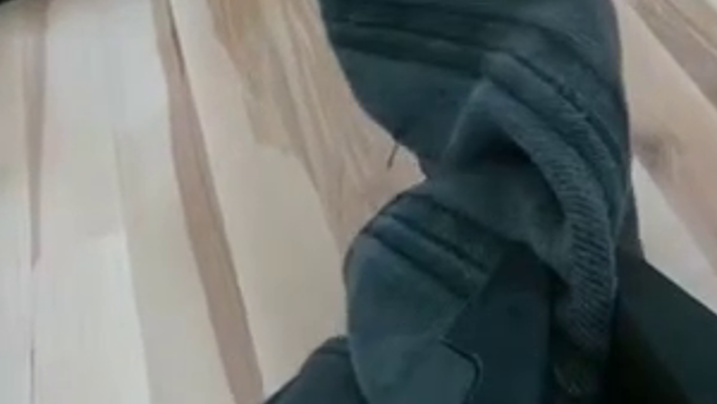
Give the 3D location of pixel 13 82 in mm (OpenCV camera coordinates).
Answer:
(-188, -67, 462)

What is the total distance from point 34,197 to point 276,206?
12.7 cm

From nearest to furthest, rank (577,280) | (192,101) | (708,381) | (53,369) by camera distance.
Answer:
(708,381) < (577,280) < (53,369) < (192,101)

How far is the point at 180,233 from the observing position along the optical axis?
371 mm

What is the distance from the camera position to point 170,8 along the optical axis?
0.46 m

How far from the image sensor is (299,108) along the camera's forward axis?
39.2 centimetres

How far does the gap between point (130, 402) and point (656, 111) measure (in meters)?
0.25

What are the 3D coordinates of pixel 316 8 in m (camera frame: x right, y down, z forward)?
(-0.022, -0.107, 0.429)

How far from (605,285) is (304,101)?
1.042ft

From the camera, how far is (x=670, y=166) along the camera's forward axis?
1.036 feet

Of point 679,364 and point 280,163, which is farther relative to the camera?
point 280,163

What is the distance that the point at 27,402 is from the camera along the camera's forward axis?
345 mm

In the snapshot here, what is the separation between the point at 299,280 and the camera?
33.9 cm

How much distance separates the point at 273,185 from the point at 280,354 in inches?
3.28

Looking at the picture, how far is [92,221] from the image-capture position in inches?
15.32

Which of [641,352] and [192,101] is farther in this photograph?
[192,101]

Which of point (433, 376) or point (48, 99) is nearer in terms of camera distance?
point (433, 376)

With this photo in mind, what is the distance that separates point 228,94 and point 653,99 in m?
0.21

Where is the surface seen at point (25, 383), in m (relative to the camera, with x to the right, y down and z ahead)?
(-0.133, 0.073, 0.351)

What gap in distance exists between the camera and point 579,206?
0.09 metres

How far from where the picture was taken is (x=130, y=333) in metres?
0.35

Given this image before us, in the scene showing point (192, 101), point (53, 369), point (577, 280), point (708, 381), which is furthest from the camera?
point (192, 101)

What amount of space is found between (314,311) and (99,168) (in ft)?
0.48
